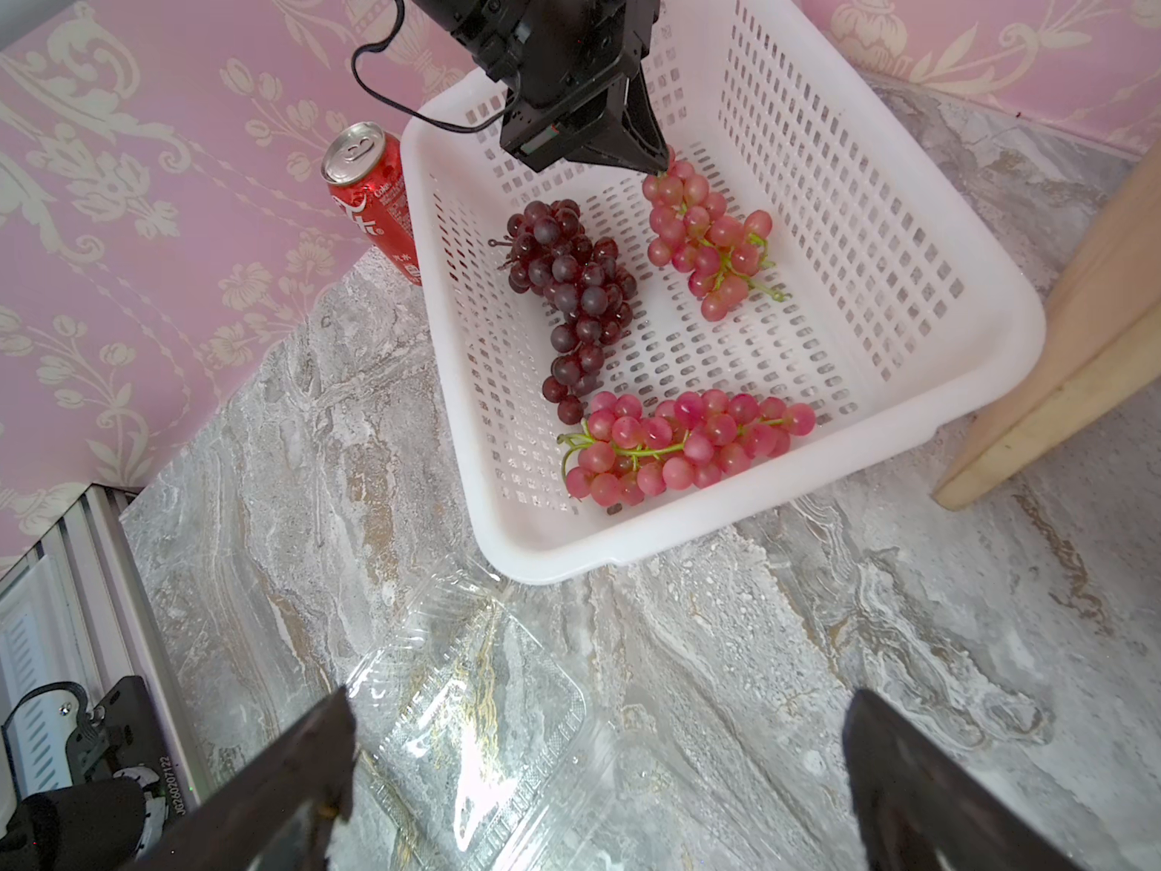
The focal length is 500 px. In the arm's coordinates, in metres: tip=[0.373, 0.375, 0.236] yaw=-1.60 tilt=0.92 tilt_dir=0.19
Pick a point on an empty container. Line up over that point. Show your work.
Empty container: pixel (479, 732)
Where the gripper would land: (695, 696)
Gap right in the picture ≈ -0.136 m
Gap up in the picture ≈ -0.022 m
Picture right, in the arm's axes = (cos(yaw), sin(yaw)) = (cos(-1.60), sin(-1.60)) = (-0.029, -1.000)
Picture up, in the arm's axes = (-sin(yaw), cos(yaw)) = (1.000, -0.029)
Move = gap right × picture right + gap up × picture up = -0.136 × (-0.029, -1.000) + (-0.022) × (1.000, -0.029) = (-0.018, 0.137) m
New position = tip + move = (0.373, 0.375) + (-0.018, 0.137) = (0.355, 0.512) m
Length of the move = √((-0.018)² + 0.137²) = 0.138 m
Already lined up (within 0.02 m)? 0.138 ≥ 0.02, so no
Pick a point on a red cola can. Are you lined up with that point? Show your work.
Red cola can: pixel (371, 200)
Where the gripper would land: (695, 696)
Gap right in the picture ≈ -0.202 m
Gap up in the picture ≈ 0.301 m
Picture right, in the arm's axes = (cos(yaw), sin(yaw)) = (cos(-1.60), sin(-1.60)) = (-0.029, -1.000)
Picture up, in the arm's axes = (-sin(yaw), cos(yaw)) = (1.000, -0.029)
Move = gap right × picture right + gap up × picture up = -0.202 × (-0.029, -1.000) + 0.301 × (1.000, -0.029) = (0.307, 0.193) m
New position = tip + move = (0.373, 0.375) + (0.307, 0.193) = (0.680, 0.568) m
Length of the move = √(0.307² + 0.193²) = 0.363 m
Lined up (within 0.02 m)? 0.363 ≥ 0.02, so no
